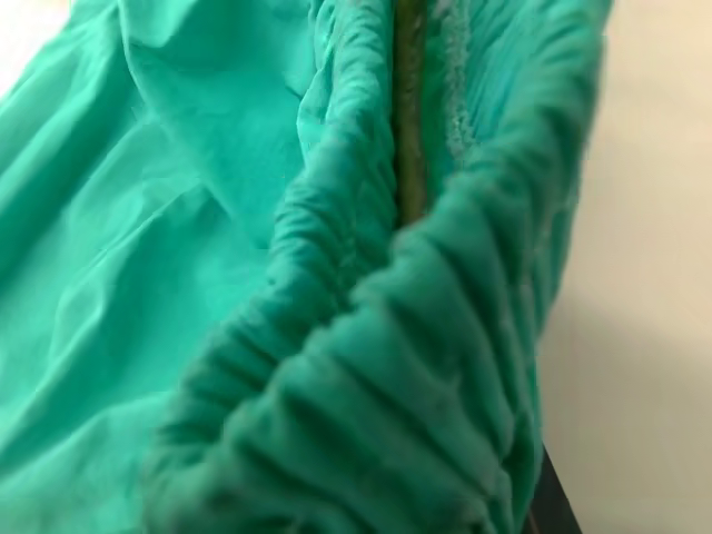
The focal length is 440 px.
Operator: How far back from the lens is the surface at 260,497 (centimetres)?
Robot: 4.8 cm.
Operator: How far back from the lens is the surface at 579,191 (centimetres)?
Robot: 7.0 cm.
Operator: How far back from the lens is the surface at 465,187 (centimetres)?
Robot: 6.5 cm.
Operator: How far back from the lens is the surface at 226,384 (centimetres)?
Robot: 6.1 cm.
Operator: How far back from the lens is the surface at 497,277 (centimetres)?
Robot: 6.0 cm.
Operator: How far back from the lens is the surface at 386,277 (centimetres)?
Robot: 5.8 cm.
